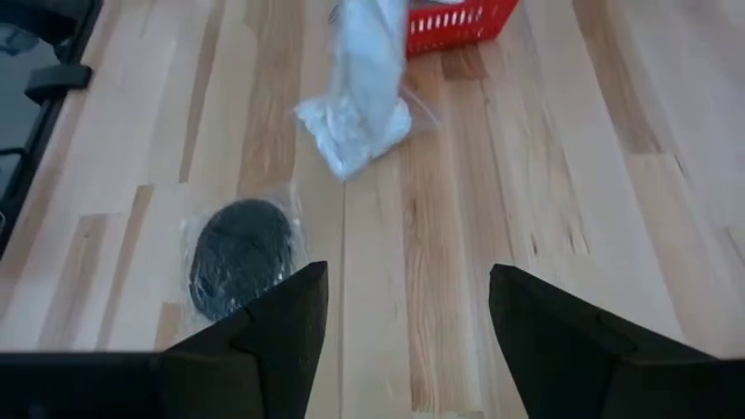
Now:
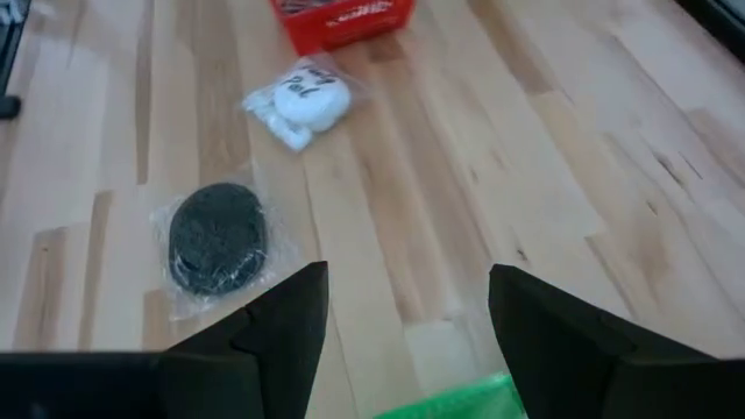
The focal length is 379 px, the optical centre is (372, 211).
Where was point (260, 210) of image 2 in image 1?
[288, 236]
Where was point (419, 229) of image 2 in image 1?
[455, 297]
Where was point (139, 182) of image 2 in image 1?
[180, 180]
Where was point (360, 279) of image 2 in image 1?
[377, 342]
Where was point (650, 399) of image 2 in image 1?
on the gripper
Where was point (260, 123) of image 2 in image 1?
[308, 136]
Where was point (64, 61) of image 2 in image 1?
[137, 34]
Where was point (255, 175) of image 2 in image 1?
[291, 194]
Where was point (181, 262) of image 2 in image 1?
[200, 283]
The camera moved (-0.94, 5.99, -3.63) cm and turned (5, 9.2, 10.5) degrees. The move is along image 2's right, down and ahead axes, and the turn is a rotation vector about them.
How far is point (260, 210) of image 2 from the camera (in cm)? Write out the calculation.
Match in image 1: (288, 236)
Lens distortion: small
With the camera's turn undone = (288, 236) rotated by (-5, -9.2, -10.5) degrees = (230, 293)
Shift in y = 293 - 210 = 83 px
Pixels from centre = 293 - 211 = 82 px
Depth = (focal length × move down - pixels from centre × move ahead) / shift = (379 × 5.99 - 82 × (-3.63)) / 83 = (2270.21 - (-297.66)) / 83 = 2567.87 / 83 = 30.9 cm
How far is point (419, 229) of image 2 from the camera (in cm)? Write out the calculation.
Match in image 1: (455, 297)
Lens distortion: small
With the camera's turn undone = (455, 297) rotated by (-5, -9.2, -10.5) degrees = (411, 319)
Shift in y = 319 - 229 = 90 px
Pixels from centre = 319 - 211 = 108 px
Depth = (focal length × move down - pixels from centre × move ahead) / shift = (379 × 5.99 - 108 × (-3.63)) / 90 = (2270.21 - (-392.04)) / 90 = 2662.25 / 90 = 29.6 cm
